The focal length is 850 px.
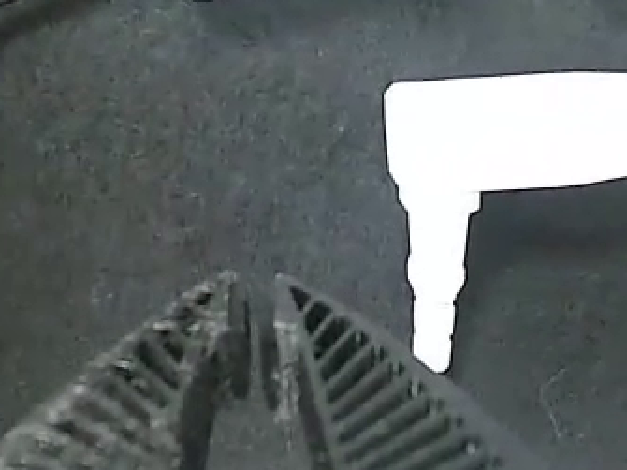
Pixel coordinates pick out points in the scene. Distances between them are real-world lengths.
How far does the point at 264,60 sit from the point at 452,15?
0.041m

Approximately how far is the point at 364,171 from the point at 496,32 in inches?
1.62

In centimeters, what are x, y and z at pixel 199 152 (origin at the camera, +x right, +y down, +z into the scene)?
(-2.5, -1.8, 18.3)

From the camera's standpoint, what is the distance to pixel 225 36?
0.596ft

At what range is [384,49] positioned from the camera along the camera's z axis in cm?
18.1

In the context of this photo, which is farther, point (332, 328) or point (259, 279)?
point (259, 279)

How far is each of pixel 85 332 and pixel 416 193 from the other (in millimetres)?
78

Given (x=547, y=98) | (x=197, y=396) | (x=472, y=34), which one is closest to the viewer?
(x=197, y=396)

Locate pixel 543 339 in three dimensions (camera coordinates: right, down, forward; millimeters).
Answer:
(49, 22, 181)

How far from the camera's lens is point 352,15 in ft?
0.593

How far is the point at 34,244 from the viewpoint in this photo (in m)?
0.184

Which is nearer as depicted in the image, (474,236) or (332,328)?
(332,328)

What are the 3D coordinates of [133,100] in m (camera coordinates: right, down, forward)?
(-0.039, -0.029, 0.183)

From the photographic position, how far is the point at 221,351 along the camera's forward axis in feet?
0.393

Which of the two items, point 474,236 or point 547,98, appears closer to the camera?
point 547,98

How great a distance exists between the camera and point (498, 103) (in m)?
0.154

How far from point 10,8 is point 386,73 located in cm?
8.3

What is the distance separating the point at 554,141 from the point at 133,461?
97mm

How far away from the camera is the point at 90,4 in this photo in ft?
0.598

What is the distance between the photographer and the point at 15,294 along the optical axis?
0.185 meters

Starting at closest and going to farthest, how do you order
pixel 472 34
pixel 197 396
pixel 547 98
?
pixel 197 396, pixel 547 98, pixel 472 34

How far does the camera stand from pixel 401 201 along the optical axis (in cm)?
16.7
